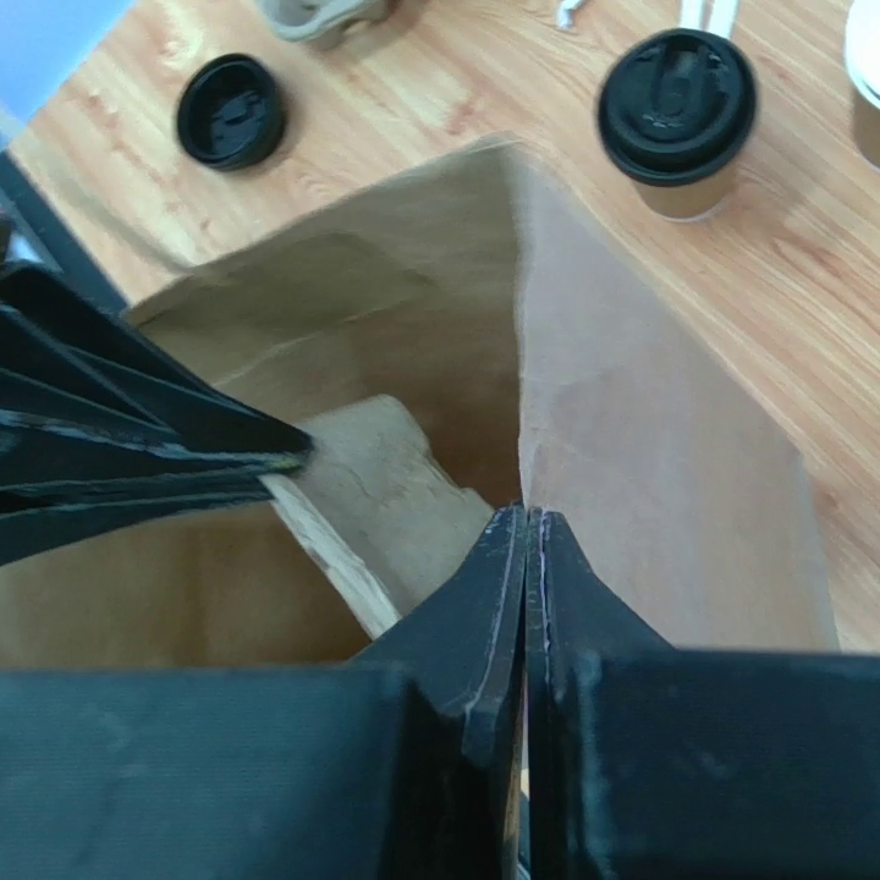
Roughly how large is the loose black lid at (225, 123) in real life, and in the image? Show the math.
True size ≈ 8.7 cm
Edge pixels: (198, 161), (267, 69)
Size in the image = √((267 − 198)² + (161 − 69)²) = 115 px
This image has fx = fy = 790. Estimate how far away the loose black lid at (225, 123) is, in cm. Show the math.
Distance = focal length × true size / size in the image = 790 × 8.7 / 115 = 59.8 cm
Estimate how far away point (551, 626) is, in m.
0.089
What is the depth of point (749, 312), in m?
0.498
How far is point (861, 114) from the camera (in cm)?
43.9
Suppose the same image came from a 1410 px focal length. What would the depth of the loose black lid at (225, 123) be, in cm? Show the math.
Distance = focal length × true size / size in the image = 1410 × 8.7 / 115 = 106.7 cm
